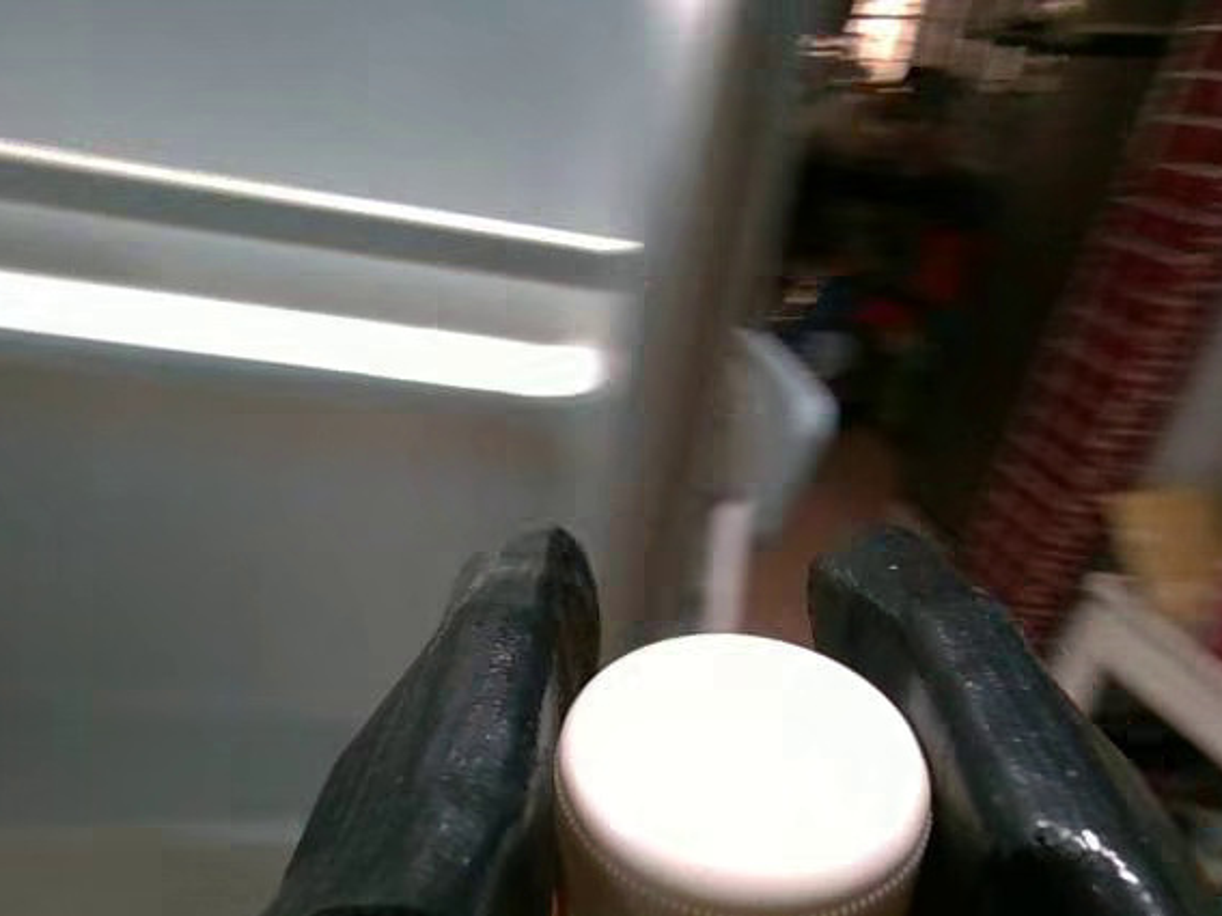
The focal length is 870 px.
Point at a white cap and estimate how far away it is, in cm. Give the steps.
Location: (742, 798)
Edge pixels: (559, 830), (926, 838)
Span in pixels = √((926 - 559)² + (838 - 830)²) = 367 px
True span ≈ 2.6 cm
Depth = focal length × true span / span in pixels = 870 × 2.6 / 367 = 6.2 cm
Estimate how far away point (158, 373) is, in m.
0.272
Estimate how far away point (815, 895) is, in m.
0.057
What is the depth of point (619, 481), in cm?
30.6
